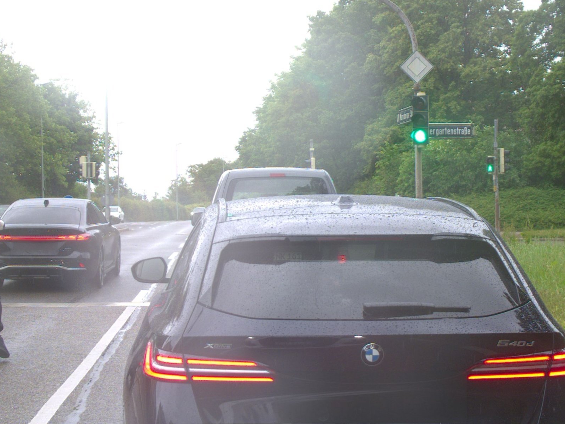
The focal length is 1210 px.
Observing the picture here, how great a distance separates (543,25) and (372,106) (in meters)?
14.5

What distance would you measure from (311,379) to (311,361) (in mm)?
69

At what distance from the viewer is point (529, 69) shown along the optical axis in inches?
2111

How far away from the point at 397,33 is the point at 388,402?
62404 mm

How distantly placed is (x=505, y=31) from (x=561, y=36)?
7.18 m

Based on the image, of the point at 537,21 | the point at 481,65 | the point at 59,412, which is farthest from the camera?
the point at 481,65

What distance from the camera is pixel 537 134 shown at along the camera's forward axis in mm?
53629

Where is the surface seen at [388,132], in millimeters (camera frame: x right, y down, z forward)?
(5176, -3862, 59380)

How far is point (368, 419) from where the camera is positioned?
14.0 ft

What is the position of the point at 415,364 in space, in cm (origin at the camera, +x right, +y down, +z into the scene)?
(47, 53, 425)

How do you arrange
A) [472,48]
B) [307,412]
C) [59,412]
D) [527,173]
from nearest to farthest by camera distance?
[307,412] → [59,412] → [527,173] → [472,48]

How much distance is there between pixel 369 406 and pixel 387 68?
58738mm

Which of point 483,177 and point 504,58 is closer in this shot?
point 483,177

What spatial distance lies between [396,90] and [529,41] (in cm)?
1133

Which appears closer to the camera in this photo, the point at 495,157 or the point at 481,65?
the point at 495,157

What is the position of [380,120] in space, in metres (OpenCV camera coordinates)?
(5.17, -4.75, 63.72)

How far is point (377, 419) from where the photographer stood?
426 centimetres

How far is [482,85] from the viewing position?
59.0m

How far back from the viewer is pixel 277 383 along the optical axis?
420 centimetres

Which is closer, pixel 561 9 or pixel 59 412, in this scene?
pixel 59 412

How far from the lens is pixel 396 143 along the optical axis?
58.6 metres

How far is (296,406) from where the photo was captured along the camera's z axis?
13.9 ft

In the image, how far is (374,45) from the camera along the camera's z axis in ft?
220
